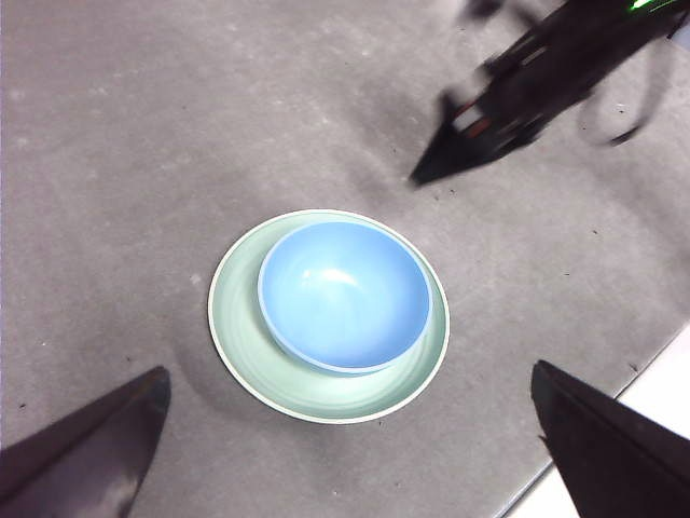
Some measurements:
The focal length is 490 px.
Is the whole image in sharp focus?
No, the upper right is blurry.
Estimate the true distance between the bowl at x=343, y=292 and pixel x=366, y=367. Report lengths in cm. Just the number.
9.8
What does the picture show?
A blue bowl sits on a pale green plate on a grey-brown surface, with dark gripper fingers at the lower corners and a blurry black device at the upper right.
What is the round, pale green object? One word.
Plate
